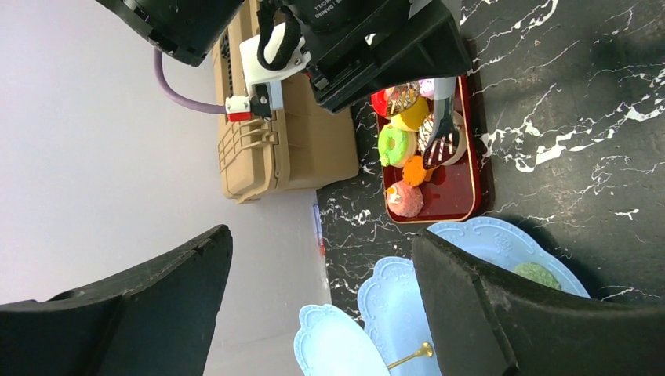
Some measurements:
**How wide is the pink donut at [402, 195], so I know how far to open the claw?**
Roughly 5.5 cm.

**Now find how far the dark red tray at [451, 193] is from the pink donut at [402, 195].**
Roughly 6.9 cm.

**Tell me the distance from the viewpoint to the pink donut at [402, 195].**
Roughly 48.5 cm.

